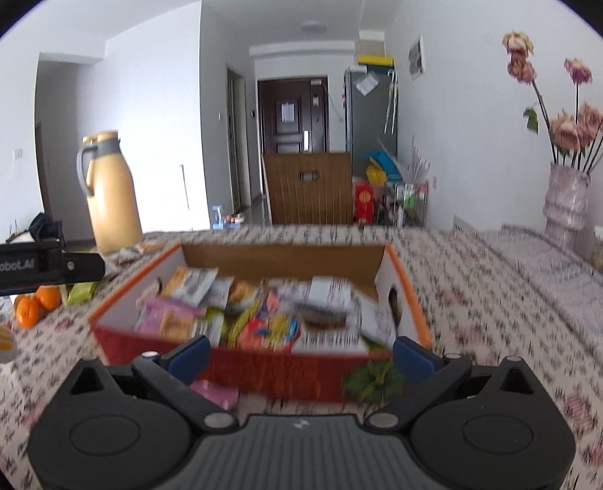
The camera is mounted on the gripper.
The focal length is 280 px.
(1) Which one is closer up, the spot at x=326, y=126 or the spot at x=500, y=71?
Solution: The spot at x=500, y=71 is closer to the camera.
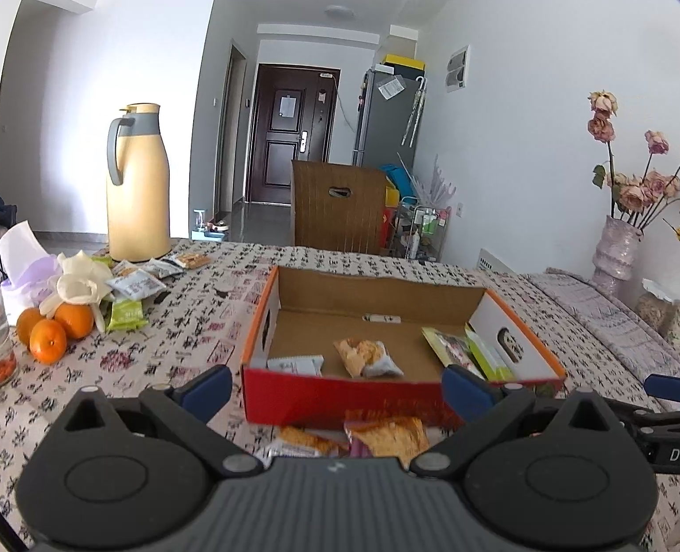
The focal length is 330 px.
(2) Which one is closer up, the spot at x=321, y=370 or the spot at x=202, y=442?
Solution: The spot at x=202, y=442 is closer to the camera.
